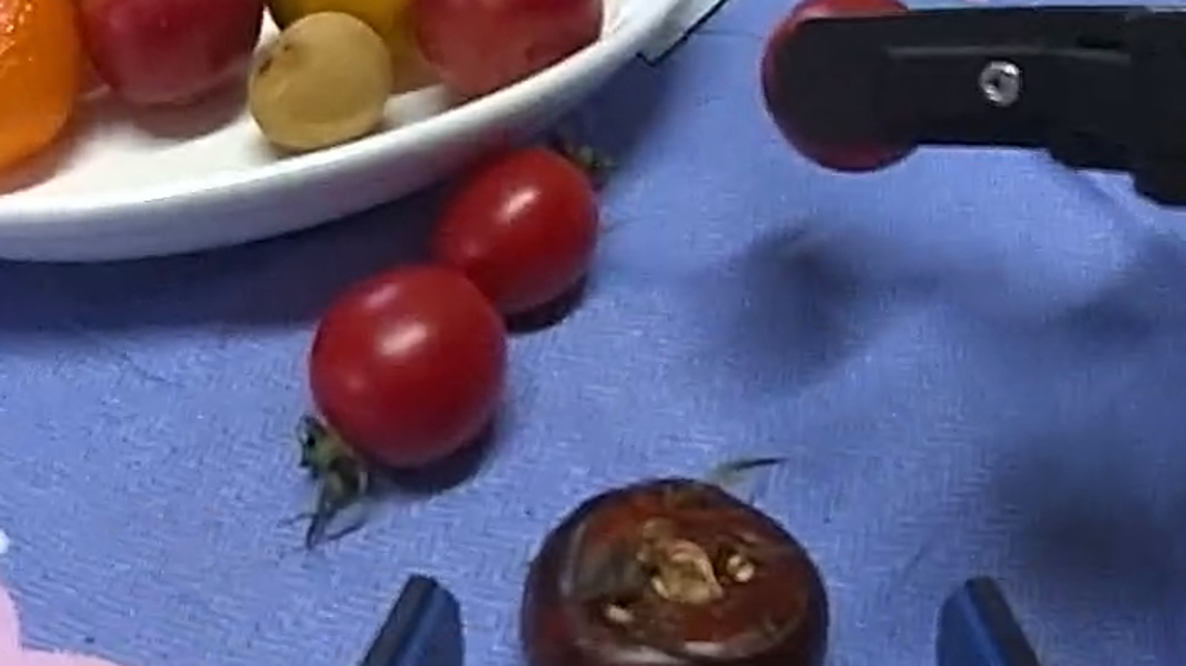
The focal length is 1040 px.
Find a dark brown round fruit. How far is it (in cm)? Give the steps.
Position in the image: (677, 623)
Endpoints: (523, 592), (824, 653)
Apparent size = sqrt((824 - 523)^2 + (653 - 592)^2) = 307 px
Physical size ≈ 4.0 cm
Distance from the camera = focal length * physical size / apparent size = 1040 * 4.0 / 307 = 13.6 cm
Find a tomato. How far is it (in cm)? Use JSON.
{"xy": [856, 159], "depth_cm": 14.1}
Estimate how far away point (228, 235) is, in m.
0.16
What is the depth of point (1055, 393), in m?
0.19
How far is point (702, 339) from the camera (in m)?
0.19
